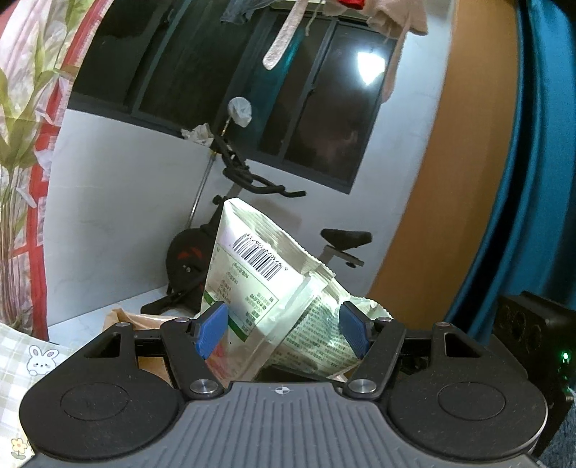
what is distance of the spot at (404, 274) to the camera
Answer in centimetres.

Around 80.7 centimetres.

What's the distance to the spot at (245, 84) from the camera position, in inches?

Depth: 68.4 inches.

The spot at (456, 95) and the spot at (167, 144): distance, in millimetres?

About 1377 millimetres.

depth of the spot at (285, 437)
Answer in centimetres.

Roughly 4.4 centimetres from the viewpoint.

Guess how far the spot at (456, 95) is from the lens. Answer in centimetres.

I'd estimate 65.9 centimetres.

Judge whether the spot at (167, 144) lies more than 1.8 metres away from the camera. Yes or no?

No.

